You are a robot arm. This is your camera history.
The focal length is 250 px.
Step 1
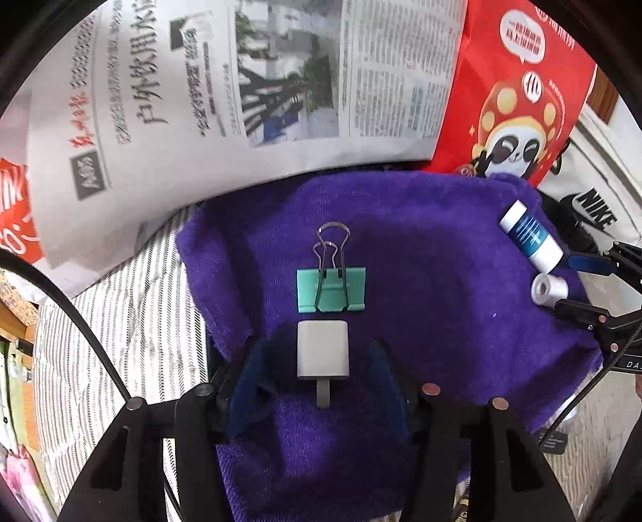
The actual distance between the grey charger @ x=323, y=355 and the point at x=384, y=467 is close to 79 millimeters.
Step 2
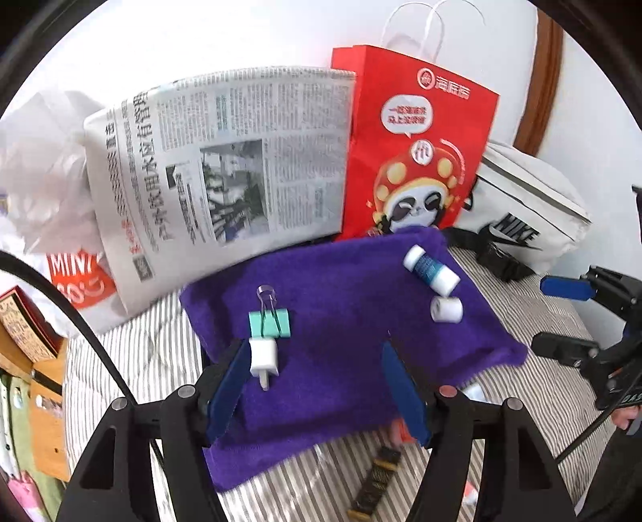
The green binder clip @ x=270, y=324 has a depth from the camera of 251 millimeters.
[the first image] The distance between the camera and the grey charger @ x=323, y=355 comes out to 114 millimeters.
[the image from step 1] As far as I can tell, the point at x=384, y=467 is 105 millimeters from the camera.
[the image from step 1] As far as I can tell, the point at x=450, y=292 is 162 millimeters from the camera.
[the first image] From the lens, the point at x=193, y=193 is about 99 millimeters away.
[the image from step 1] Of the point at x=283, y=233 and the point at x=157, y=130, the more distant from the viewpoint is the point at x=283, y=233.
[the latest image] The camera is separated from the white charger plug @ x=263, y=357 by 213 millimeters.
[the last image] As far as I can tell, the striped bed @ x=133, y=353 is 225 millimeters from the camera.
